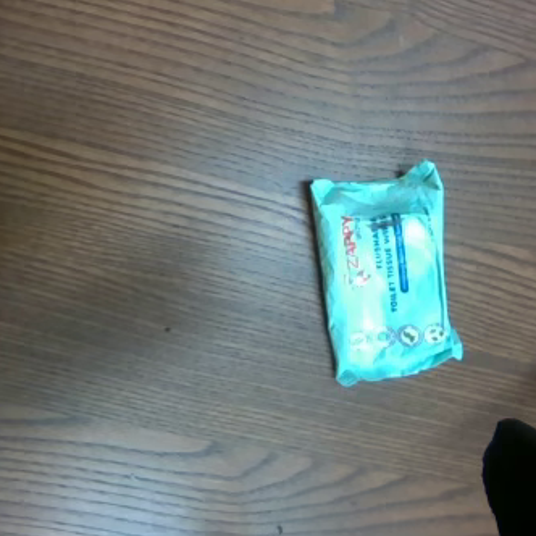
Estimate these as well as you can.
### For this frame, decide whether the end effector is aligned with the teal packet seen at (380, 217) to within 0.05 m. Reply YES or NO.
NO

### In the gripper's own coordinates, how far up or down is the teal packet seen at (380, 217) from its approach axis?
It's 4.3 cm down in the gripper's frame.

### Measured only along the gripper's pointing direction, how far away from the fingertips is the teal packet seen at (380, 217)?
Around 21.8 cm to go.

